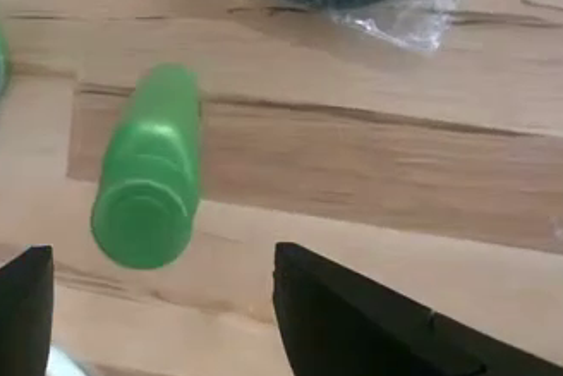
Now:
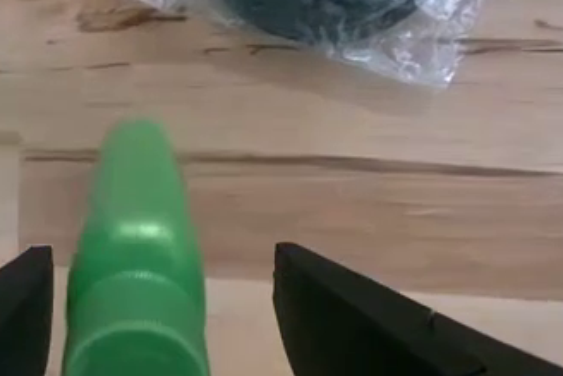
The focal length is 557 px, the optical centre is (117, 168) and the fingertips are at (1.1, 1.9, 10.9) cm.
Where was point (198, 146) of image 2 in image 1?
[220, 90]
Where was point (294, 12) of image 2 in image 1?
out of view
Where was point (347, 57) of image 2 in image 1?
[350, 21]
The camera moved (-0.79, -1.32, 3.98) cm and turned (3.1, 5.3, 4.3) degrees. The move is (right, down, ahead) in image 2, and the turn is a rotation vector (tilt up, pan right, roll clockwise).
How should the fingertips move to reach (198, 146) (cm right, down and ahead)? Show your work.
In image 1: (220, 90)
Lens distortion: small
Corrected for the turn = (220, 90) rotated by (-3.1, -5.3, -4.3) degrees = (162, 116)
Shift in x = 162 - 198 = -36 px
Pixels from centre = 162 - 117 = 45 px
Depth = (focal length × move right - pixels from centre × move ahead) / shift = (557 × (-0.79) - 45 × 3.98) / (-36) = (-440.03 - 179.1) / (-36) = -619.13 / (-36) = 17.2 cm
Right of the camera = (x - centre x) × depth / focal length = (198 - 117) × 17.2 / 557 = 2.5 cm
Down from the camera = (y - centre y) × depth / focal length = (146 - 168) × 17.2 / 557 = -0.7 cm
From the fingertips = (right, down, depth) - fingertips = (2.5, -0.7, 17.2) - (1.1, 1.9, 10.9) = (1.4, -2.6, 6.3) cm
Would closing now pinch that exact spot? no
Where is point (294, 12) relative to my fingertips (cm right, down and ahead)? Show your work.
In image 1: out of view, so can't triangulate
Depth ≈ 15.2 cm
Right of the camera = (x - centre x) × depth / focal length = (294 - 117) × 15.2 / 557 = 4.8 cm
Down from the camera = (y - centre y) × depth / focal length = (12 - 168) × 15.2 / 557 = -4.3 cm
From the fingertips = (right, down, depth) - fingertips = (4.8, -4.3, 15.2) - (1.1, 1.9, 10.9) = (3.7, -6.2, 4.3) cm
Would closing now pinch that exact spot? no
